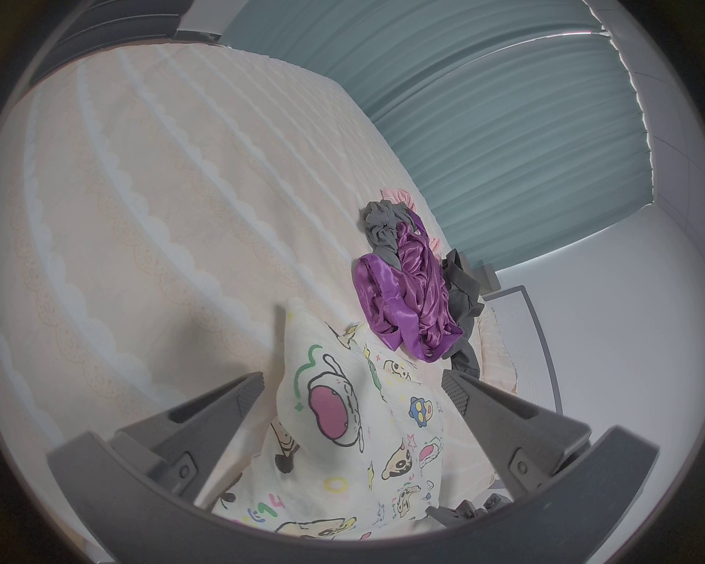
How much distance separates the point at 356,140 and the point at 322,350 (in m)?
0.620

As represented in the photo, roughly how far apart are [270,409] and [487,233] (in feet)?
6.285

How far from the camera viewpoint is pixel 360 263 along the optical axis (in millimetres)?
255

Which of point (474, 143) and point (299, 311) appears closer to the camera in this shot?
point (299, 311)

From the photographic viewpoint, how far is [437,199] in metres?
1.383

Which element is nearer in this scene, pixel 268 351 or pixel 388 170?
pixel 268 351

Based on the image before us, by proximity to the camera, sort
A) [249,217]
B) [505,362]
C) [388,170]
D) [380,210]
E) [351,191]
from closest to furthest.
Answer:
[249,217]
[380,210]
[351,191]
[388,170]
[505,362]

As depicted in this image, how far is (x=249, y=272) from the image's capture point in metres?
0.147

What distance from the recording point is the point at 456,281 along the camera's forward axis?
37.5 cm

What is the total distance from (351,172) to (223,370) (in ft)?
1.326

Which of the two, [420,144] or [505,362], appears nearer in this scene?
[505,362]

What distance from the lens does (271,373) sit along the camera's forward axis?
13.3cm

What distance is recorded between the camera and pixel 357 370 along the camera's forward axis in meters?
0.122

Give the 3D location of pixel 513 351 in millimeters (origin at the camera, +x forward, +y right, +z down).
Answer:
(1058, 1152, 493)

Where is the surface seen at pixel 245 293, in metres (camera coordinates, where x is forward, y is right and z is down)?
(0.140, -0.085, 0.008)

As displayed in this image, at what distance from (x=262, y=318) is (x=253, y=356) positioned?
31mm

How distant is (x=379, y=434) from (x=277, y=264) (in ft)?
0.549

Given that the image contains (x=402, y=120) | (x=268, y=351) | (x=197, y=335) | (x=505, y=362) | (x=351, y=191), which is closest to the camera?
(x=197, y=335)

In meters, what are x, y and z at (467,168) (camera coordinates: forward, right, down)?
(1.137, 0.851, -0.837)

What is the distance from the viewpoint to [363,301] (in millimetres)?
249

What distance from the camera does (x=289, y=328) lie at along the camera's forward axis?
120mm

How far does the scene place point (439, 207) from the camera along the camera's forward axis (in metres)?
1.425

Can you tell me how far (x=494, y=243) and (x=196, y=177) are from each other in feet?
6.641
